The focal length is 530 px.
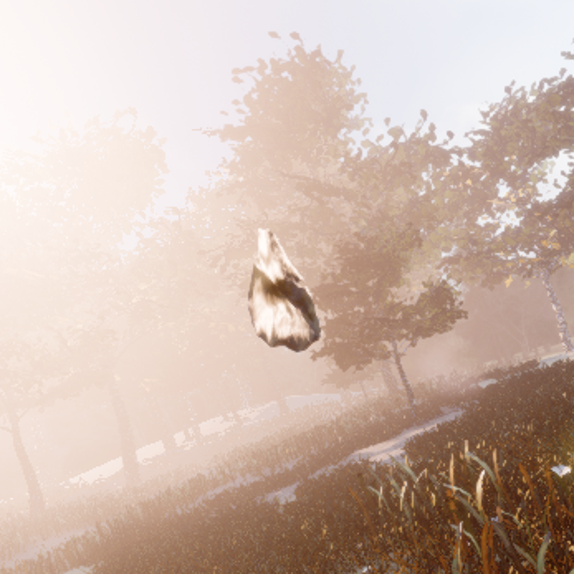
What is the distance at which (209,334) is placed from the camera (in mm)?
67496

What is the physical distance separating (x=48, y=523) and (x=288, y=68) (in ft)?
119

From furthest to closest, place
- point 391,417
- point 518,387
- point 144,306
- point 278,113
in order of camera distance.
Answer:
point 144,306 > point 278,113 > point 391,417 > point 518,387

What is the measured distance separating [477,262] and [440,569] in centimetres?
4077

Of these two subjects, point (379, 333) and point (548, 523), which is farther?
point (379, 333)

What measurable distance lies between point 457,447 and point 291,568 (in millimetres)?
6675

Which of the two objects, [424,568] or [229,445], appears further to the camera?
[229,445]

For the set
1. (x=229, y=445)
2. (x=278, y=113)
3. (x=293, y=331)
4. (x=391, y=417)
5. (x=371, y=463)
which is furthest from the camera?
(x=229, y=445)

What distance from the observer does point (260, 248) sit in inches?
44.4

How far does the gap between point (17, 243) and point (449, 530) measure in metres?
50.4

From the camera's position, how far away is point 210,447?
65.4 m

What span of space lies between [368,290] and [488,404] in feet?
24.2

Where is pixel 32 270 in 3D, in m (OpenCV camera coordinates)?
(-19.93, -1.19, 44.38)

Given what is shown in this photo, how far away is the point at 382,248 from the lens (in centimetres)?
2280

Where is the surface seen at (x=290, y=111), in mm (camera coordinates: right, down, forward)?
(476, -13058, 40499)

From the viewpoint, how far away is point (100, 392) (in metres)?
65.7

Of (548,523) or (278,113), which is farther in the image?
(278,113)

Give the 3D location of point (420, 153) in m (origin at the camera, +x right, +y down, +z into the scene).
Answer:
(9.90, -9.67, 38.14)

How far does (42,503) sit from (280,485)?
103ft

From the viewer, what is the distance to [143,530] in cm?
2032

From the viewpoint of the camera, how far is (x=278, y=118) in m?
38.5

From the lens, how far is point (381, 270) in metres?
23.3

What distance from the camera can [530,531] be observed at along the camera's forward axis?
5.99m
